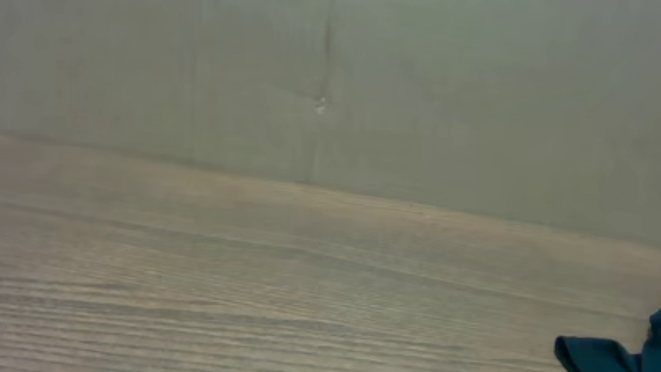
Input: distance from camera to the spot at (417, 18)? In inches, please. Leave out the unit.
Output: 22.3
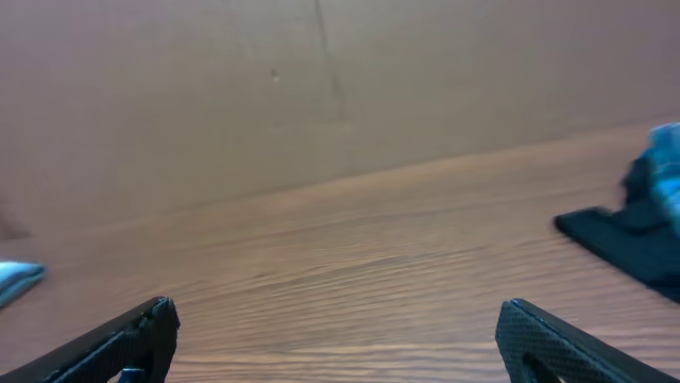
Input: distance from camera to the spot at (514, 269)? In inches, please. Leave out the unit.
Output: 13.4
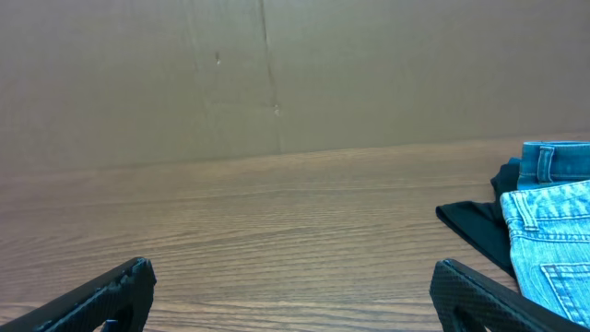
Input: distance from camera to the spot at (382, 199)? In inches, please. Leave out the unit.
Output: 17.5
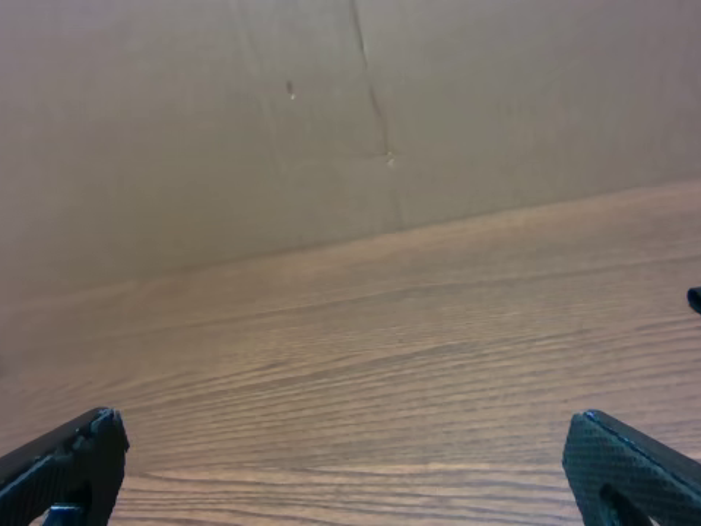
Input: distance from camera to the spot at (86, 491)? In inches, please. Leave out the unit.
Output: 3.2
